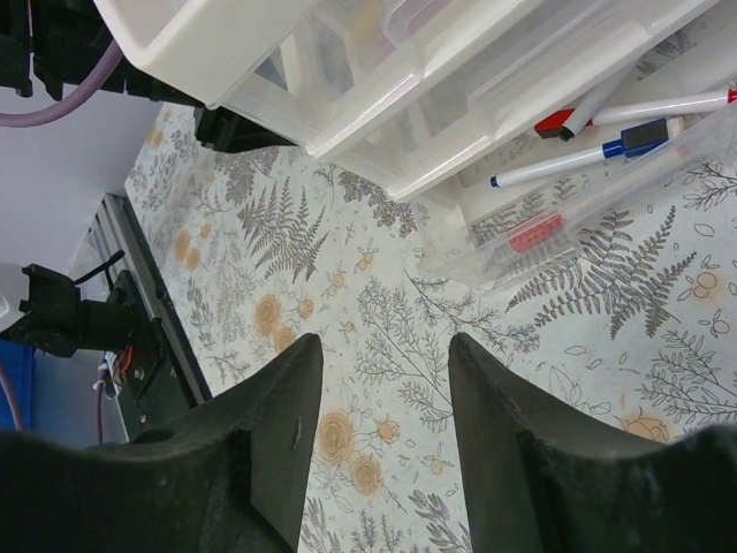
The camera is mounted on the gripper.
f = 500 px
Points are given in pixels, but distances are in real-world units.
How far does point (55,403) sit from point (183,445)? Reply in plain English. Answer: The distance from point (183,445) to point (55,403) is 91.6 cm.
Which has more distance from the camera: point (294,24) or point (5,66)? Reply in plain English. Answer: Checking point (5,66) against point (294,24), the farther from the camera turns out to be point (5,66).
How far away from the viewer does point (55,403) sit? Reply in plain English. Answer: In camera coordinates, point (55,403) has a depth of 82.3 cm.
